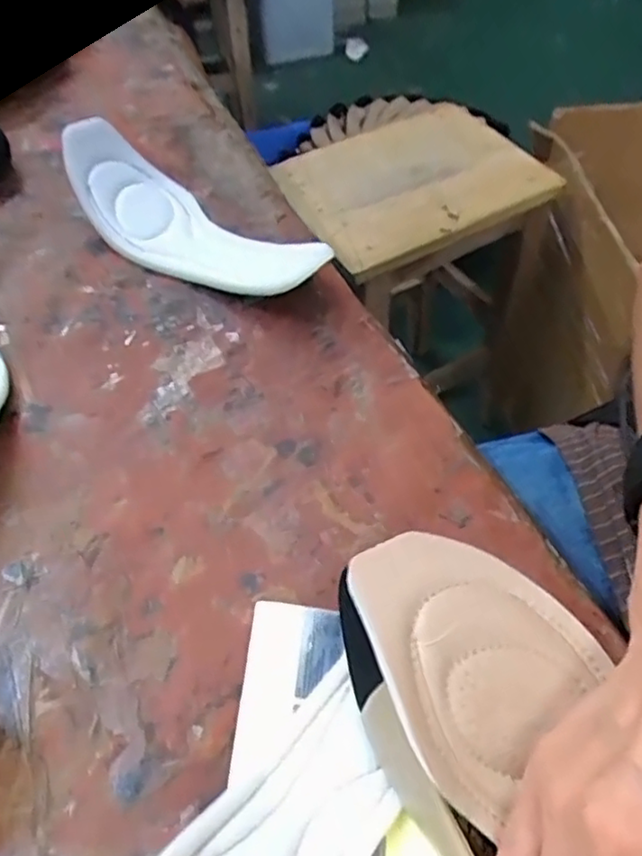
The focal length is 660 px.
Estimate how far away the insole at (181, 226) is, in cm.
46.0
